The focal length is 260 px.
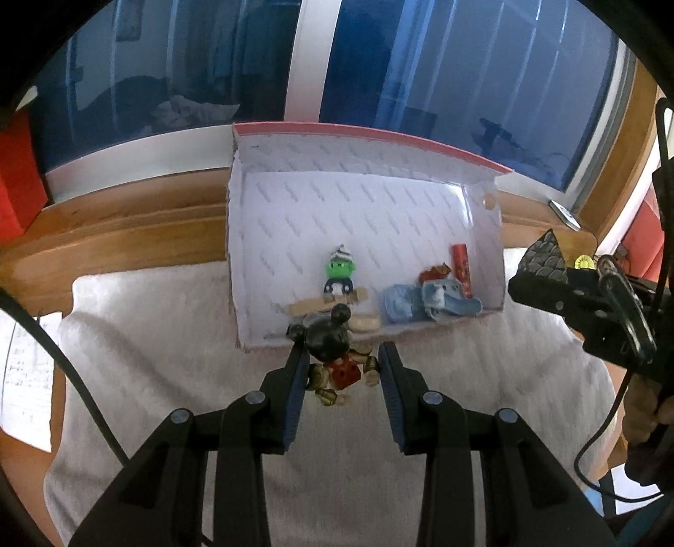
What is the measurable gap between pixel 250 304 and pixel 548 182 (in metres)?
0.63

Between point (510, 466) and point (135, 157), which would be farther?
point (135, 157)

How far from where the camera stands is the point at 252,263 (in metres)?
0.21

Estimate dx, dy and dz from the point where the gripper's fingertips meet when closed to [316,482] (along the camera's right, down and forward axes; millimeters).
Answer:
(-18, 108, 12)

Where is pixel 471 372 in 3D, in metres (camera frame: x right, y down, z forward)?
(0.130, 0.092, 0.225)

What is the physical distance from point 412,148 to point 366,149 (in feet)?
0.13

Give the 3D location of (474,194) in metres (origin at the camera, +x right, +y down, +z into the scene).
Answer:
(0.157, -0.103, 0.265)

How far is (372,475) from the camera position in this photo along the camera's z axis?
0.15m

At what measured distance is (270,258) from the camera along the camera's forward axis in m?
0.21

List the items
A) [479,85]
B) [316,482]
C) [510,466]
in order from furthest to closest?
[479,85], [316,482], [510,466]

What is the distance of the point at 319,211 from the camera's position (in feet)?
0.75

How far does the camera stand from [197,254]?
0.725ft

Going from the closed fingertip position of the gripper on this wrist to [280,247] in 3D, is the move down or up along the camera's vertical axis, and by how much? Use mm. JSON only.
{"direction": "up", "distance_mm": 64}

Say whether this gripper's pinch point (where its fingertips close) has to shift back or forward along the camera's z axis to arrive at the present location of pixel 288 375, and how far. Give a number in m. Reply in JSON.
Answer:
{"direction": "back", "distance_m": 0.041}

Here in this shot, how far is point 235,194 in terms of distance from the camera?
189 mm

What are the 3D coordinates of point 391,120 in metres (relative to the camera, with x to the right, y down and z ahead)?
(0.066, -0.213, 0.290)

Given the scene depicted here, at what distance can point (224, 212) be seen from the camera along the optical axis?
0.21m

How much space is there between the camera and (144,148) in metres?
0.23

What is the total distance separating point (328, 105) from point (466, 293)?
27.2 centimetres

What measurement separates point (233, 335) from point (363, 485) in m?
0.16

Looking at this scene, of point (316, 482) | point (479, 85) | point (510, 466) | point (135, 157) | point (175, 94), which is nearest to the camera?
point (510, 466)

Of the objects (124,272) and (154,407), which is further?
(124,272)

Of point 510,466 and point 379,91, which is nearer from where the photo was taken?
point 510,466

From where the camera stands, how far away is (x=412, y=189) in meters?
0.26

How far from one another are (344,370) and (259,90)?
297 mm

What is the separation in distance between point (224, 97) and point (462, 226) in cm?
31.9

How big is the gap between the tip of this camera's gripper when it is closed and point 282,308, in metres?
0.10
